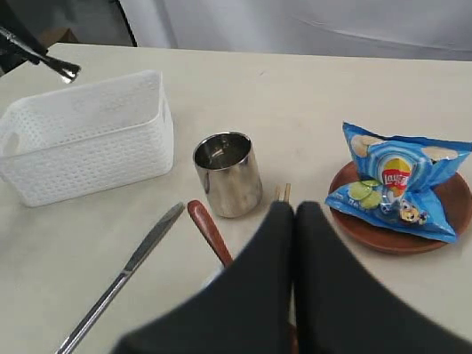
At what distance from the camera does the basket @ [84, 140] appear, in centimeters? ~53.3 centimeters.
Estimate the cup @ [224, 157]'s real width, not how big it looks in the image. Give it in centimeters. ~6.3 centimeters.
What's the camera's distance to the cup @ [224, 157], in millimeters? ~523 millimeters.
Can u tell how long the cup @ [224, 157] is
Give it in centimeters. ~9.8 centimeters.
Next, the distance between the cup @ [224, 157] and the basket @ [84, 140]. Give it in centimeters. ~17.2 centimeters.
